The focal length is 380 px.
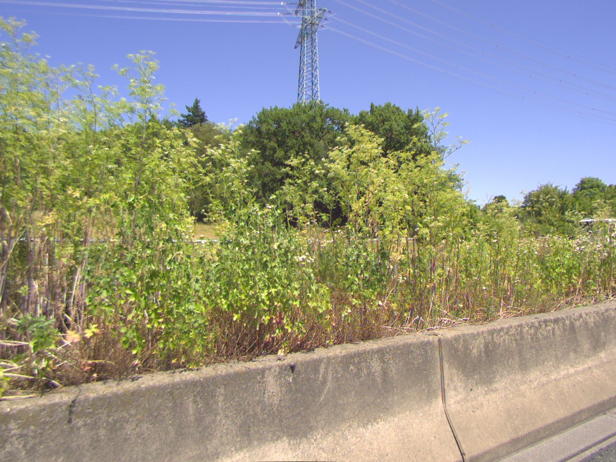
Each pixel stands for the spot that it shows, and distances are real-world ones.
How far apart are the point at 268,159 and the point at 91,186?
49.9 meters

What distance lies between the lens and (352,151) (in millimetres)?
2810

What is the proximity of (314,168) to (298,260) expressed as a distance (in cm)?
84

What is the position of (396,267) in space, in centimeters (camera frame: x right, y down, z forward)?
(85, 34, 369)

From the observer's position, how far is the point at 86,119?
2.54 m

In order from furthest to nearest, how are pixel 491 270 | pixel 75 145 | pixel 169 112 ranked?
1. pixel 491 270
2. pixel 75 145
3. pixel 169 112

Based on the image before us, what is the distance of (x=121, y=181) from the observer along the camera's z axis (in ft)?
7.01

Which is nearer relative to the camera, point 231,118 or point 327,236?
point 231,118

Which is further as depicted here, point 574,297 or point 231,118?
point 574,297

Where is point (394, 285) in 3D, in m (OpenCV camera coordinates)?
(0.81, 0.50, 3.61)

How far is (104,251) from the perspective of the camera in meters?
1.98

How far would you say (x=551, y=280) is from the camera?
4712 millimetres

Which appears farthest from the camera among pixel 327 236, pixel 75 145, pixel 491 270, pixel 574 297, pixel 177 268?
pixel 574 297

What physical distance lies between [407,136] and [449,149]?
1.60ft

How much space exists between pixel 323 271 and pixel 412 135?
1567 mm

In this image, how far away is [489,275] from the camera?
3.65 metres

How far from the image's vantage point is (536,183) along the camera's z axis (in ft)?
189

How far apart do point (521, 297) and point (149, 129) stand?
3614 mm

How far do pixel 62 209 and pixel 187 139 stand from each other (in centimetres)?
97

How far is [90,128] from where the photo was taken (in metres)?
2.49

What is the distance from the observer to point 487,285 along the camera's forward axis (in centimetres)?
422

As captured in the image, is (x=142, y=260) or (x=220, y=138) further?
(x=220, y=138)

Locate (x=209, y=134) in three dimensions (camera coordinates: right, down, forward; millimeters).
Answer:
(-767, -719, 2932)
